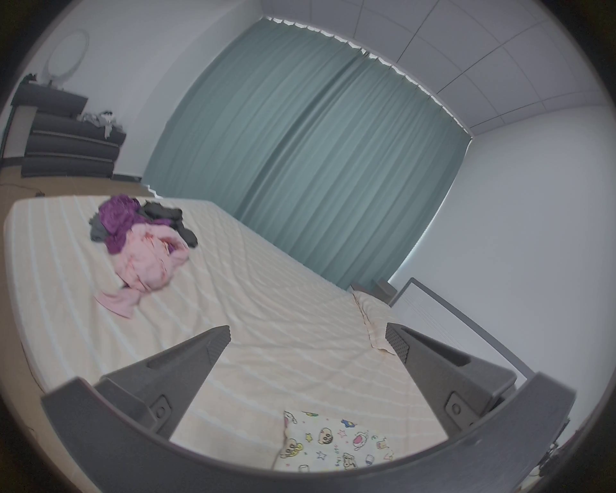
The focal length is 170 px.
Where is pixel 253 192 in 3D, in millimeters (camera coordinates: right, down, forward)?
(-530, -541, 1571)

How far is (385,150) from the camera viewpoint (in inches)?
57.73

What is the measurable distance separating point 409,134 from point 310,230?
1.53 m

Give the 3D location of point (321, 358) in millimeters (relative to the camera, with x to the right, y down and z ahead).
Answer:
(56, 404, 531)

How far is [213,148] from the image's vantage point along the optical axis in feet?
4.80

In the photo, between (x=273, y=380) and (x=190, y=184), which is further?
(x=190, y=184)

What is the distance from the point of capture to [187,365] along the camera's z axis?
5.1cm

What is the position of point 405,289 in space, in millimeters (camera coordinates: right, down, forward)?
(956, 415, 1439)

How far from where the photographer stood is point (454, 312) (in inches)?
33.07

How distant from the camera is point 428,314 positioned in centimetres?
103.3

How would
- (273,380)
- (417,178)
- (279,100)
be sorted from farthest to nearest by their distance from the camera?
(417,178), (279,100), (273,380)

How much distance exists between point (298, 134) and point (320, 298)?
150.1 cm

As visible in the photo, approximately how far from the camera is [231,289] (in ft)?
1.95

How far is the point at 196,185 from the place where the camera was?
1550 mm

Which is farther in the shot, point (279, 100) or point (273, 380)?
point (279, 100)

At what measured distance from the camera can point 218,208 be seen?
1312 mm

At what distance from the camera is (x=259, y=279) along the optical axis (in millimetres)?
785

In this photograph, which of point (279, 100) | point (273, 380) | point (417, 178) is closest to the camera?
point (273, 380)

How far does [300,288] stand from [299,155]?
1.26 meters

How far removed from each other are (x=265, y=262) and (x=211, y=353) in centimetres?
95.1

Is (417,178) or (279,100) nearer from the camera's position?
(279,100)

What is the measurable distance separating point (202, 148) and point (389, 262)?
2411mm

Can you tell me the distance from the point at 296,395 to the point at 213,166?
1.94 metres
